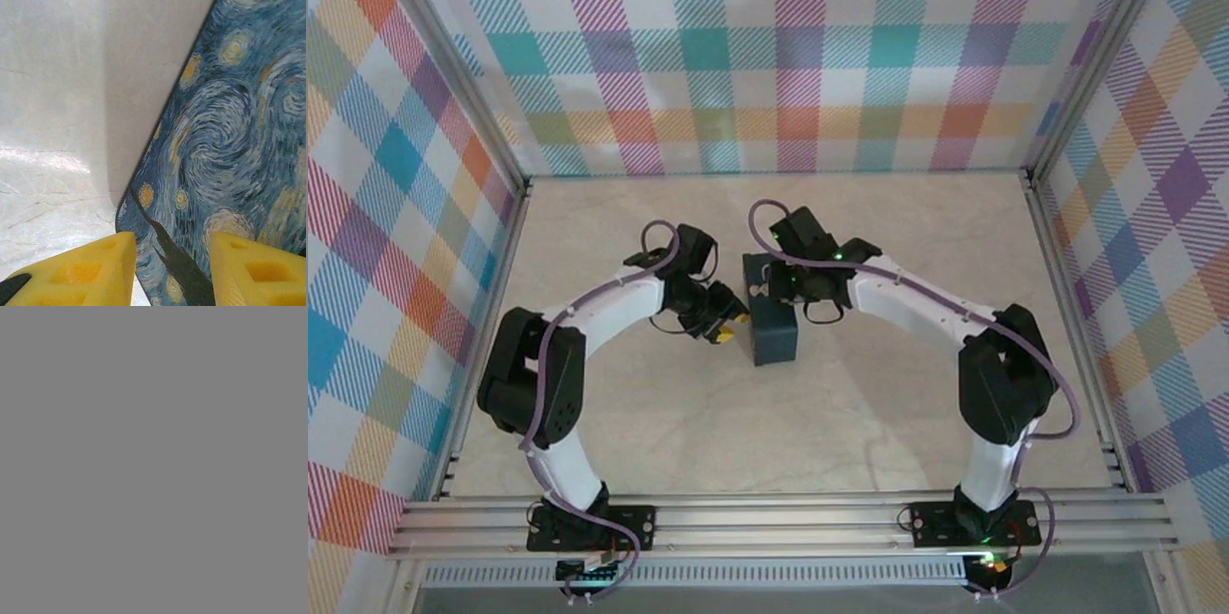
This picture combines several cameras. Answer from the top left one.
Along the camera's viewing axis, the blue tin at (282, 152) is 8.2 centimeters out.
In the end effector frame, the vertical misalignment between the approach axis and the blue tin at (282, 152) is 3.4 centimeters up.
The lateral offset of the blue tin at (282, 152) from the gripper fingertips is 3.4 centimeters to the right.
